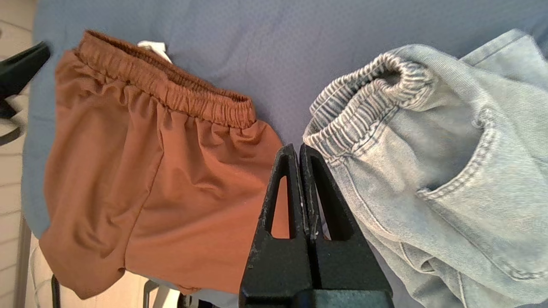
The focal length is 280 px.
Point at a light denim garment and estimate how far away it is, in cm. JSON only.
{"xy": [427, 131], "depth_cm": 30.2}
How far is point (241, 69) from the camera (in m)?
0.401
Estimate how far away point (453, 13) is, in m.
0.338
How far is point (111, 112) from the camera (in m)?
0.402
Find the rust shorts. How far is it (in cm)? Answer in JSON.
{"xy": [160, 161], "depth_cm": 38.8}
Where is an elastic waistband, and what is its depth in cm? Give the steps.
Location: (126, 62)
Opposite edges: (80, 42), (252, 123)
Size in pixels = √((252 − 80)² + (123 − 42)²) = 190 px
Real size ≈ 26.8 cm
Depth = focal length × real size / size in pixels = 280 × 26.8 / 190 = 39.5 cm
